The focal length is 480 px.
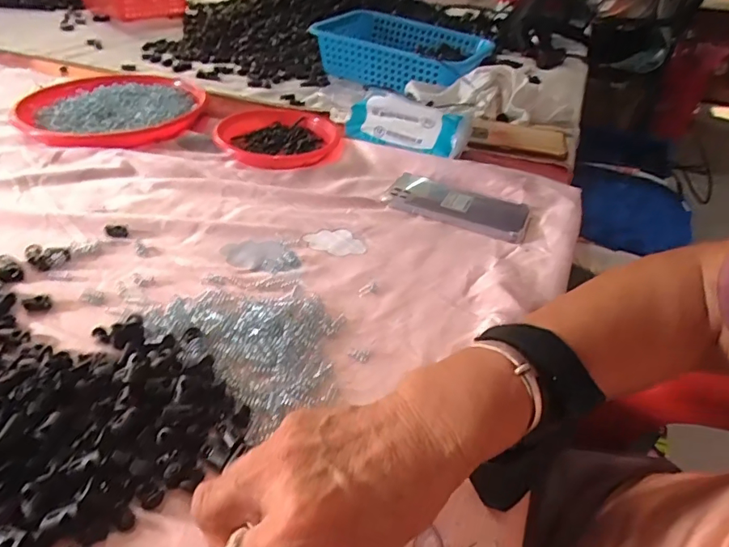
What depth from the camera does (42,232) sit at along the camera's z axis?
47.3 cm

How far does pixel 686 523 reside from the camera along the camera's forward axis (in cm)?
25.2

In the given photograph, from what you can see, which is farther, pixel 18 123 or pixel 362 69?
pixel 362 69

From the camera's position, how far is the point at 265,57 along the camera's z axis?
1009 mm

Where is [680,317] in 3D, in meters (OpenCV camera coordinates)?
(0.180, 0.025, 0.275)

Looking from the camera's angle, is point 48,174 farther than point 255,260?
Yes

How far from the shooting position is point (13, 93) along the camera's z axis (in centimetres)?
78.3

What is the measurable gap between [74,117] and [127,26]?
2.284ft

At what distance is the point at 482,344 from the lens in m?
0.268

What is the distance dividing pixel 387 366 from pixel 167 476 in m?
0.163

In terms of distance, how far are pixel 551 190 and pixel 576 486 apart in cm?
38.3

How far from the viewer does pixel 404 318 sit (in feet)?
1.336

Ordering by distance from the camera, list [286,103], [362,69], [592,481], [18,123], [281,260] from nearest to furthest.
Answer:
[592,481]
[281,260]
[18,123]
[286,103]
[362,69]

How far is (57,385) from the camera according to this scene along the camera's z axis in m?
0.311

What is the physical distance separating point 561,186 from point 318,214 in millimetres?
328

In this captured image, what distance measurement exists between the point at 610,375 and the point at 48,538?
0.313m

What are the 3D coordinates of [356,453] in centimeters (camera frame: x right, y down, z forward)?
(-0.4, 8.2, 21.9)

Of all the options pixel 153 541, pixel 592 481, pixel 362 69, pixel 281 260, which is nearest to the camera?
pixel 153 541

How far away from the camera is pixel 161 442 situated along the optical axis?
0.291 meters

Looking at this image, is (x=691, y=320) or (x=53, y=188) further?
(x=53, y=188)

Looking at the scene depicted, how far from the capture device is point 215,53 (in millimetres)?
1009

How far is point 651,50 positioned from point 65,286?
7.473 feet

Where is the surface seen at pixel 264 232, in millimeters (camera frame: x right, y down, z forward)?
(-103, -42, 496)
